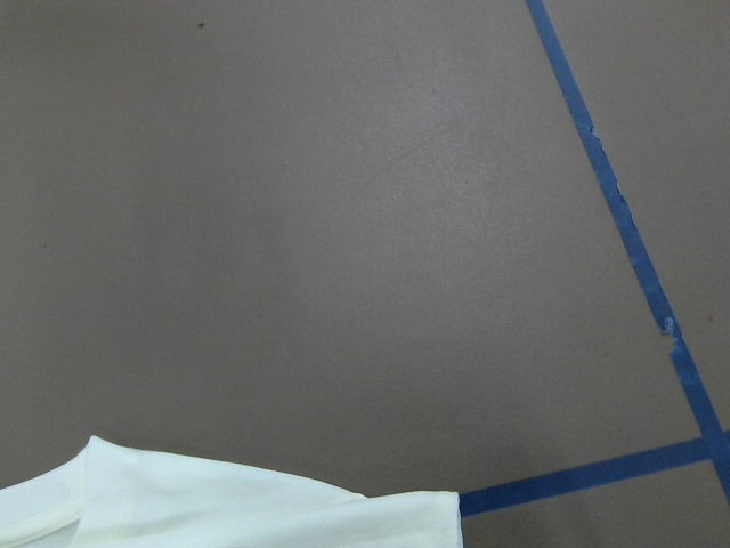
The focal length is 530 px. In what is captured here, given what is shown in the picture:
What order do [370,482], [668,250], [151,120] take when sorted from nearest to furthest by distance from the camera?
1. [370,482]
2. [668,250]
3. [151,120]

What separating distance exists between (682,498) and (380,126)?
0.248m

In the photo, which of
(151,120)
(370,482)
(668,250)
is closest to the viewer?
(370,482)

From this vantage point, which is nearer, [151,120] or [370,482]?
[370,482]

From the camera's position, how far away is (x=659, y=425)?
0.251 m

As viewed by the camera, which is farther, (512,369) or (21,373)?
(21,373)

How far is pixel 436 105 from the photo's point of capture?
320 millimetres

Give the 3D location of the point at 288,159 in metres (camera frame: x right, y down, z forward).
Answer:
(-0.047, -0.068, 0.317)

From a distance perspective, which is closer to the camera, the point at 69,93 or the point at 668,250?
the point at 668,250

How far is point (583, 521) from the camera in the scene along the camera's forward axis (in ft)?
0.790

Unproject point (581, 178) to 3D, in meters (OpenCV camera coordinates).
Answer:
(0.120, -0.052, 0.296)

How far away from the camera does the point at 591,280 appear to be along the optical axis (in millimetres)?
276

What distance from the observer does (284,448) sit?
26.3 cm

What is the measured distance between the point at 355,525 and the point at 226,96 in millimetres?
261

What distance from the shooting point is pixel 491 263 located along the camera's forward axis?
0.284m

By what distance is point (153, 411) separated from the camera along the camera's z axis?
27.5cm

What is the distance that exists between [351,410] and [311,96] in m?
0.193

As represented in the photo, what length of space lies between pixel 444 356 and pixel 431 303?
2.9cm

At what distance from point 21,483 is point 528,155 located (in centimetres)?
32.4

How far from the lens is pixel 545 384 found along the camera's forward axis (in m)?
0.262

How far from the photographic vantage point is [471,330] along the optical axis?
0.274m

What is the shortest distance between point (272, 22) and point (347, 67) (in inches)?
2.58

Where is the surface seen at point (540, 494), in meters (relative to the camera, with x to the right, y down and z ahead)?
(0.081, 0.104, 0.246)
